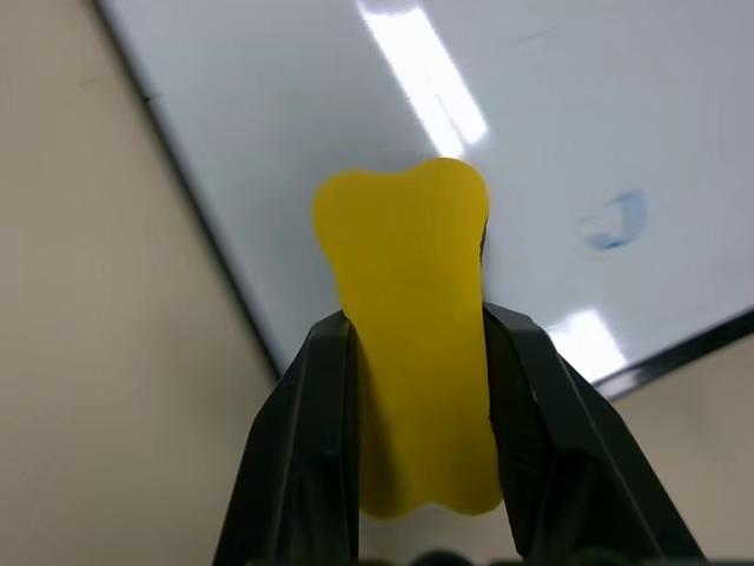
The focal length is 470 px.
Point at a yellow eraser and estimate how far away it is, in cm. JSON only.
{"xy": [405, 330], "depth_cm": 8.5}
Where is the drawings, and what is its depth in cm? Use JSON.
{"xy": [615, 221], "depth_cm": 10.3}
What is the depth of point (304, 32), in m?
0.114
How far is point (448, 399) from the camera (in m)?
0.083
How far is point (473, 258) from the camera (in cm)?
8.7
